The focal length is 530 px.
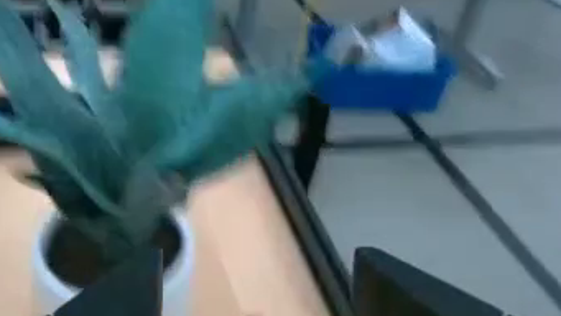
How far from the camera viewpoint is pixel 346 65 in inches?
88.21

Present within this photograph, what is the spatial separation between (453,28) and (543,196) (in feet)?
4.324

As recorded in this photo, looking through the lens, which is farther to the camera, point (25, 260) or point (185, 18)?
point (25, 260)

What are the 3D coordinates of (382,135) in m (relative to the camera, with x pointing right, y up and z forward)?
(0.393, 0.085, 2.204)

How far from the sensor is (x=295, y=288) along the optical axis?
400 mm

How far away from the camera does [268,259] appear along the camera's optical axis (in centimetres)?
42.0

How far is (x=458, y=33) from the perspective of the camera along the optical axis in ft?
9.576

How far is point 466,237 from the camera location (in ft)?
5.842

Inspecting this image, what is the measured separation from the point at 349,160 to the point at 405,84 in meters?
0.501

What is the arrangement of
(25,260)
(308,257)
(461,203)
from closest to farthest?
(25,260), (308,257), (461,203)

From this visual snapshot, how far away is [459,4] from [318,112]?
3150mm

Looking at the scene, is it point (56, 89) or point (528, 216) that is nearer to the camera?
point (56, 89)

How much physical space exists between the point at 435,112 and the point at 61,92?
7.490ft

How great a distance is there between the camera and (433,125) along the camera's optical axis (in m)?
2.332

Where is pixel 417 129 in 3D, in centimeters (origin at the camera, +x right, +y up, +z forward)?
(54.5, 11.4, 228.4)

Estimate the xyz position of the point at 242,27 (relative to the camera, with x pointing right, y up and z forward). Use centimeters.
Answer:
(-19.7, 64.1, 264.2)

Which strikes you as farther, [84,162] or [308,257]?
[308,257]

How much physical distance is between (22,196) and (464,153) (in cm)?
199.1

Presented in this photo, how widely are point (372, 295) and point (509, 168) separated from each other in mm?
2215

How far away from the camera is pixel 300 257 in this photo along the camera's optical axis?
1.402ft

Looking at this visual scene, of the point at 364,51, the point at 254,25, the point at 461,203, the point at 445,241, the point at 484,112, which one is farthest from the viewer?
the point at 254,25

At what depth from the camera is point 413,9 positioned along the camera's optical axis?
3260 mm

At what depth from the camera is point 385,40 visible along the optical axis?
2.323 metres
